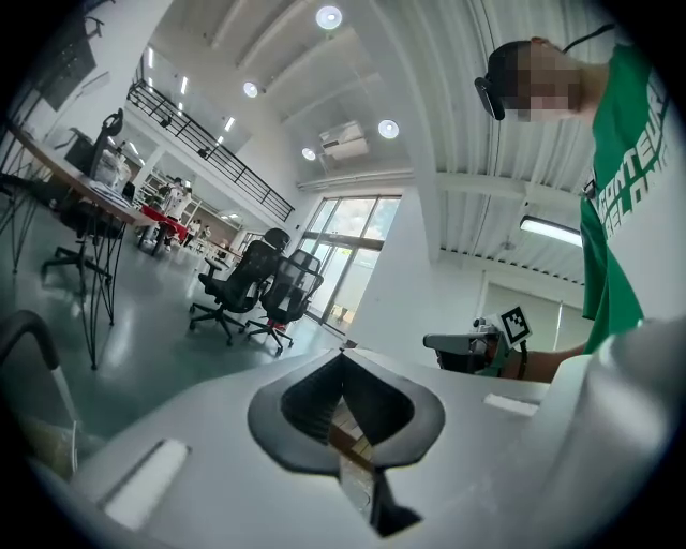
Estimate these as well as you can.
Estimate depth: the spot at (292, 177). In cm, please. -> 634.7
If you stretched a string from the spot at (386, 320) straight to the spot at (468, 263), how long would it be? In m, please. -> 2.053
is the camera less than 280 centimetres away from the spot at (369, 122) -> No
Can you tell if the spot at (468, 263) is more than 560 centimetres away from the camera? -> No
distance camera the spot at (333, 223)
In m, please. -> 5.702
